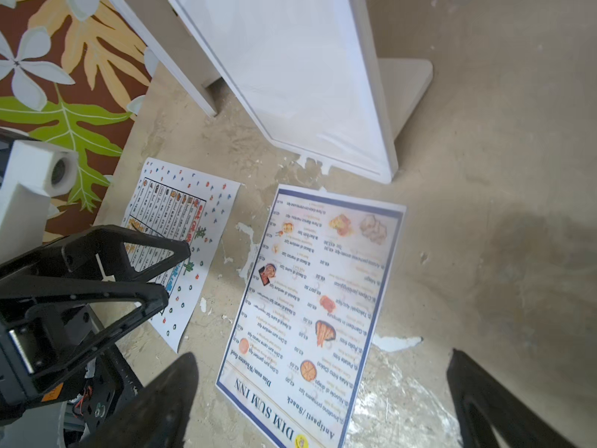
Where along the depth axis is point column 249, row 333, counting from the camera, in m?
0.261 meters
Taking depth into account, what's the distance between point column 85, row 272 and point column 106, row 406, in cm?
23.4 centimeters
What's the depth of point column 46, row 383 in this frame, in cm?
16.2 centimeters
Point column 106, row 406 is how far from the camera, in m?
0.365 meters
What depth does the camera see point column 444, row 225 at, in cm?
17.7 centimeters
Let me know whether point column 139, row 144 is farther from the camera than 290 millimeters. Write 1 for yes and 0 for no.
1
